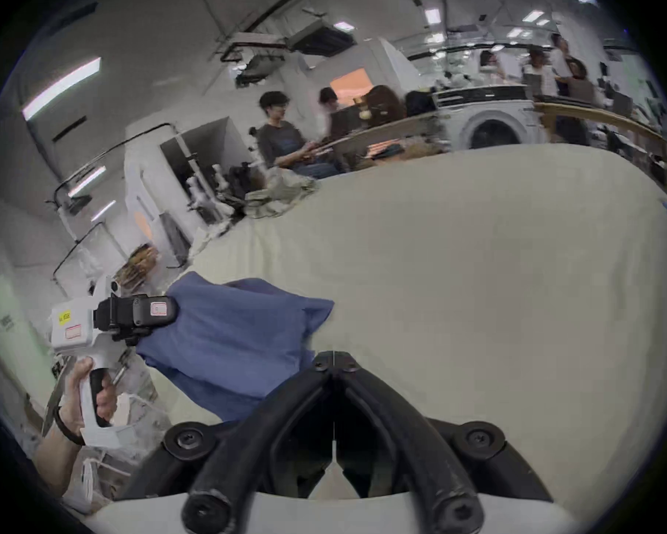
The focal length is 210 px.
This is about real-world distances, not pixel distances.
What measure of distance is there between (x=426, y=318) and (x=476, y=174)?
0.492 m

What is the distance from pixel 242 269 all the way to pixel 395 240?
17.08 inches

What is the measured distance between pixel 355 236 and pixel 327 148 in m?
1.286

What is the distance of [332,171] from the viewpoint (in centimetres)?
146.9

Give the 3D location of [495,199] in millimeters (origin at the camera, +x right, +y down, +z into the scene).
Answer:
(346, -142, 345)

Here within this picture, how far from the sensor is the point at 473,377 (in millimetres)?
155

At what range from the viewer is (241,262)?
629mm

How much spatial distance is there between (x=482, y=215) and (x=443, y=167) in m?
0.383

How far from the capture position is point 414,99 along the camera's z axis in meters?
0.948

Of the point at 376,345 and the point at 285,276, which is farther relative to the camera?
the point at 285,276

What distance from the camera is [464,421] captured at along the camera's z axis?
12.8 cm

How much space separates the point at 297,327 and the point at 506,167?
27.45 inches

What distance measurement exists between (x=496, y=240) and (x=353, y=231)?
30.7cm

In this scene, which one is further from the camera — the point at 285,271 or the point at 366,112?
the point at 366,112

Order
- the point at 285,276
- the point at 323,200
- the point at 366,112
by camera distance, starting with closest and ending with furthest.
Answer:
the point at 285,276 → the point at 323,200 → the point at 366,112

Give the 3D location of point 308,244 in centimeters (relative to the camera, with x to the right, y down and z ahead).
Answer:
(-6.4, -5.7, 52.6)

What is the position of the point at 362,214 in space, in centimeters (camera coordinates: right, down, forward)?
(7.7, -13.6, 53.4)

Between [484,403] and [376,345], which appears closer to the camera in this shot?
[484,403]

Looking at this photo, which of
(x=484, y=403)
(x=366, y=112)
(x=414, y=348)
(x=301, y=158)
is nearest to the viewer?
(x=484, y=403)

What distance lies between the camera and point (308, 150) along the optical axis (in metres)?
1.516

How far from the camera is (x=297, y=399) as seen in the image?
0.069 metres

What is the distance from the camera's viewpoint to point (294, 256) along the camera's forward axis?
1.665 ft

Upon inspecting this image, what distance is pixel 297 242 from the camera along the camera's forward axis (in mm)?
561
